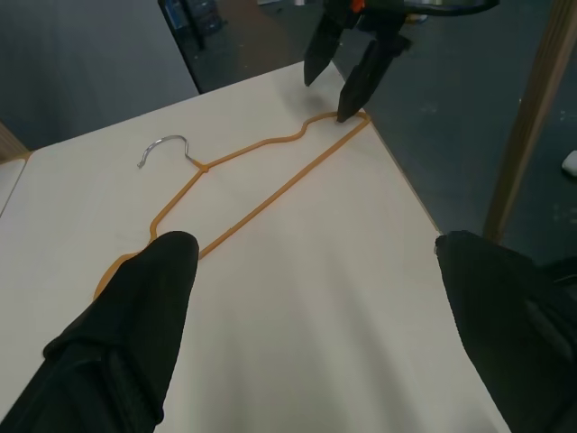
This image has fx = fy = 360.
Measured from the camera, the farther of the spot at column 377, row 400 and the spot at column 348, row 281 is the spot at column 348, row 281.
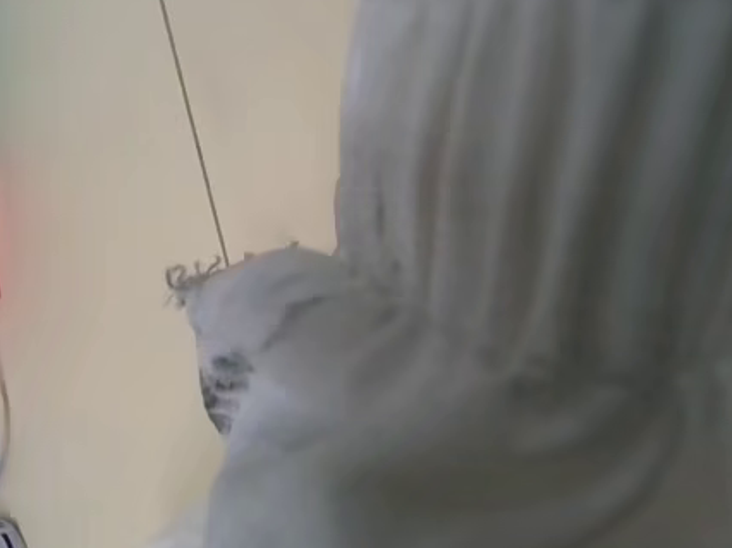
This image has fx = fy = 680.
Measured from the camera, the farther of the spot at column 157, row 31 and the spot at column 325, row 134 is the spot at column 157, row 31.
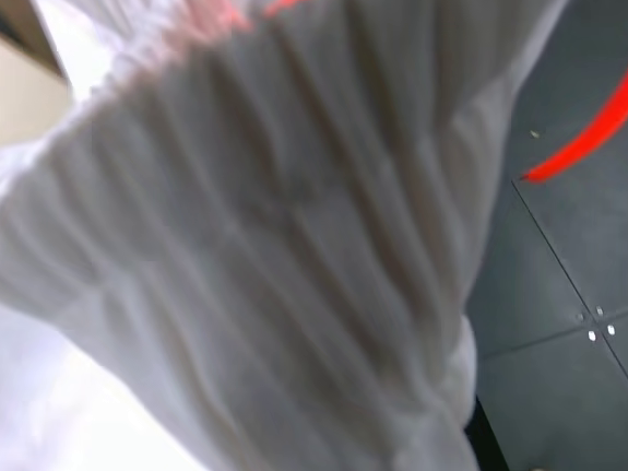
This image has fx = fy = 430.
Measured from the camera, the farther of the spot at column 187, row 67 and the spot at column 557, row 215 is the spot at column 557, row 215.
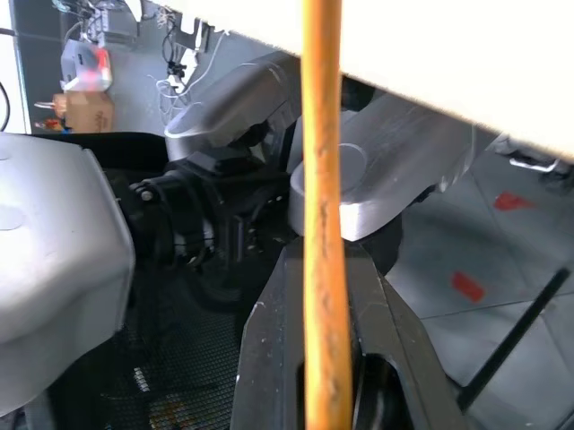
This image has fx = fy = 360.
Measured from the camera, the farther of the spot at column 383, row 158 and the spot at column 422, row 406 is the spot at column 383, row 158.
